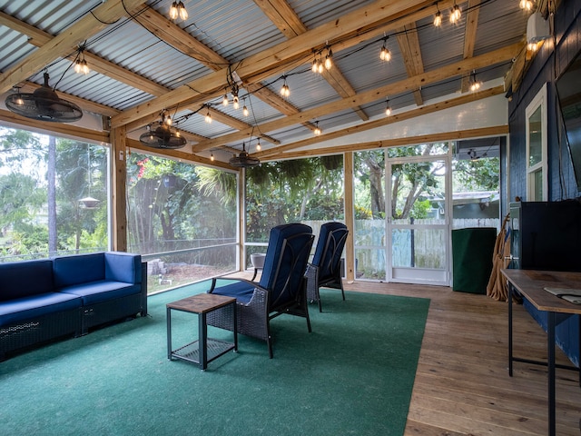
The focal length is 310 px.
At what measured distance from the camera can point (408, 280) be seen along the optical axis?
5918 mm

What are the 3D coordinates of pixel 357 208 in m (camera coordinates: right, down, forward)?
(1.38, -0.20, 6.34)

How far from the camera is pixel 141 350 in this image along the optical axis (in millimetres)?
2998

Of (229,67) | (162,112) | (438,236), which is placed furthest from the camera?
(438,236)

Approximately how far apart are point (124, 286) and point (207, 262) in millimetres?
3008

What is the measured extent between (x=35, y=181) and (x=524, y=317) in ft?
21.2

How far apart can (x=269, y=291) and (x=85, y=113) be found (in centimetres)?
381

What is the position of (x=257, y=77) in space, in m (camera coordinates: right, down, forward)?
(-0.41, -1.74, 3.81)

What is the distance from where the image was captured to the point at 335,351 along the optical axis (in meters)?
2.91

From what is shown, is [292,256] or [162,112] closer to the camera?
[292,256]

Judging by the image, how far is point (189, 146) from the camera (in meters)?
6.22

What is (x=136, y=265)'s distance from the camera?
3.94 metres

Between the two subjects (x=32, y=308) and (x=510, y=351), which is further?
(x=32, y=308)

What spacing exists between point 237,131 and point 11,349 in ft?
15.2

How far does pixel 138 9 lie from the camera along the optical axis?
8.38 ft

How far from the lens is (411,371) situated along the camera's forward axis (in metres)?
2.54

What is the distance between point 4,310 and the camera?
9.28 ft

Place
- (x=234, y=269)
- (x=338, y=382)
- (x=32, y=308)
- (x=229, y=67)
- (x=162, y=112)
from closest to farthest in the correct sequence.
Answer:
(x=338, y=382)
(x=32, y=308)
(x=229, y=67)
(x=162, y=112)
(x=234, y=269)

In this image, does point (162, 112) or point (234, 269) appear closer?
point (162, 112)

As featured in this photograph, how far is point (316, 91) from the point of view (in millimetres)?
4828

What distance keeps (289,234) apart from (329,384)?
1.27 metres

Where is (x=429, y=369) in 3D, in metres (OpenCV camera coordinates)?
(1.17, 1.27, 2.57)

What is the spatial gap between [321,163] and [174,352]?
495cm
